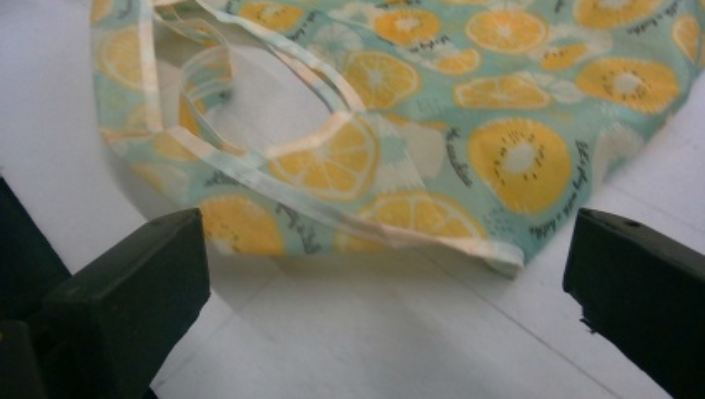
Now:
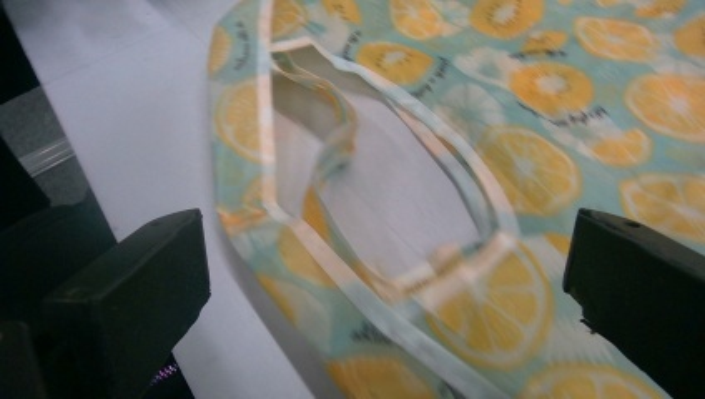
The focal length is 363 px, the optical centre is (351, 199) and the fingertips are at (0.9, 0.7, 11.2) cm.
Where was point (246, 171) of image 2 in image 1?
[130, 99]
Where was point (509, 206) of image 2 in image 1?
[363, 107]
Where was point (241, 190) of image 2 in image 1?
[125, 114]
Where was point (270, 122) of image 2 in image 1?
[152, 59]
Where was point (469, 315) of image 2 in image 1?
[309, 165]
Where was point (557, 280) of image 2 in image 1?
[386, 139]
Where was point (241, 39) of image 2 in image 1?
out of view
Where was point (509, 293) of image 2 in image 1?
[347, 152]
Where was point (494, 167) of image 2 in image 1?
[355, 82]
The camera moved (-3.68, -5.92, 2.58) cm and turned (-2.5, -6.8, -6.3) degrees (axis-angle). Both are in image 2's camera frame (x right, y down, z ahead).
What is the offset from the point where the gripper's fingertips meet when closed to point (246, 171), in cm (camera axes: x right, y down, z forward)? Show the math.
Match in image 1: (130, 99)
Lens distortion: small
Without the rotation = (130, 99) rotated by (2.5, 6.8, 6.3) degrees = (195, 68)
Parallax in y = 68 - 171 = -103 px
Pixels from centre = 68 - 199 = -131 px
Depth = (focal length * move down - pixels from centre * move ahead) / parallax = (363 * (-5.92) - (-131) * 2.58) / (-103) = (-2148.96 - (-337.98)) / (-103) = -1810.98 / (-103) = 17.6 cm
Right of the camera = (x - centre x) * depth / focal length = (246 - 351) * 17.6 / 363 = -5.1 cm
Down from the camera = (y - centre y) * depth / focal length = (171 - 199) * 17.6 / 363 = -1.4 cm
Offset = (right, down, depth) - fingertips = (-5.1, -1.4, 17.6) - (0.9, 0.7, 11.2) = (-6.0, -2.1, 6.4) cm
Between the fingers? no
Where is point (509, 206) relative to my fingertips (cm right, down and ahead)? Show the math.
Match in image 1: (363, 107)
Lens distortion: small
Without the rotation = (363, 107) rotated by (2.5, 6.8, 6.3) degrees = (418, 93)
Parallax in y = 93 - 206 = -113 px
Pixels from centre = 93 - 199 = -106 px
Depth = (focal length * move down - pixels from centre * move ahead) / parallax = (363 * (-5.92) - (-106) * 2.58) / (-113) = (-2148.96 - (-273.48)) / (-113) = -1875.48 / (-113) = 16.6 cm
Right of the camera = (x - centre x) * depth / focal length = (509 - 351) * 16.6 / 363 = 7.2 cm
Down from the camera = (y - centre y) * depth / focal length = (206 - 199) * 16.6 / 363 = 0.3 cm
Offset = (right, down, depth) - fingertips = (7.2, 0.3, 16.6) - (0.9, 0.7, 11.2) = (6.3, -0.4, 5.4) cm
Between the fingers? no
